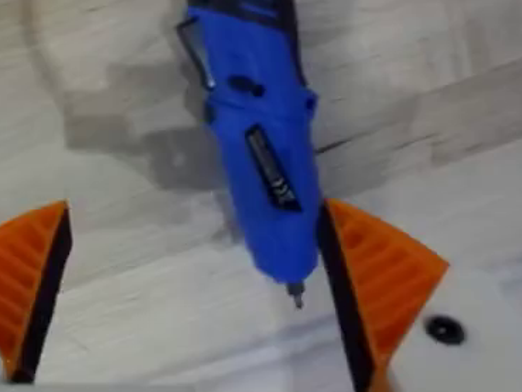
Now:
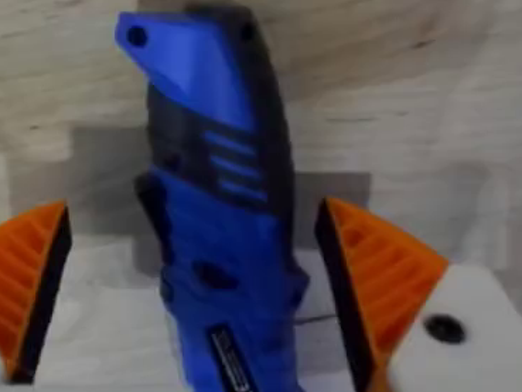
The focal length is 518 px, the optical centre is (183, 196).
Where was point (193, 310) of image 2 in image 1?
[233, 119]
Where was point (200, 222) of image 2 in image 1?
[230, 43]
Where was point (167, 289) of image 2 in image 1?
[209, 111]
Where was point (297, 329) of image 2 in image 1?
[316, 158]
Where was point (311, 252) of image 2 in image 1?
[317, 85]
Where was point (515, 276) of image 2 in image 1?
[480, 83]
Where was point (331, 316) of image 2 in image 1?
[341, 142]
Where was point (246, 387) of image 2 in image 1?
[283, 178]
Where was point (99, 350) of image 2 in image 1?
[158, 203]
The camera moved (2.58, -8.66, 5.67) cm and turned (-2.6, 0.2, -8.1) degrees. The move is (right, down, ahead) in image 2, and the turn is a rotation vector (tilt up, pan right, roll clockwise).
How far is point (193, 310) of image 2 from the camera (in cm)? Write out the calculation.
In image 1: (233, 119)
Lens distortion: small
Corrected for the turn = (233, 119) rotated by (2.6, -0.2, 8.1) degrees = (244, 103)
Shift in y = 103 - 310 = -207 px
Pixels from centre = 103 - 196 = -93 px
Depth = (focal length * move down - pixels from centre * move ahead) / shift = (518 * (-8.66) - (-93) * 5.67) / (-207) = (-4485.88 - (-527.31)) / (-207) = -3958.57 / (-207) = 19.1 cm
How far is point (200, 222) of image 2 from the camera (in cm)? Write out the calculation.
In image 1: (230, 43)
Lens distortion: small
Corrected for the turn = (230, 43) rotated by (2.6, -0.2, 8.1) degrees = (252, 25)
Shift in y = 25 - 222 = -197 px
Pixels from centre = 25 - 196 = -171 px
Depth = (focal length * move down - pixels from centre * move ahead) / shift = (518 * (-8.66) - (-171) * 5.67) / (-197) = (-4485.88 - (-969.57)) / (-197) = -3516.31 / (-197) = 17.8 cm
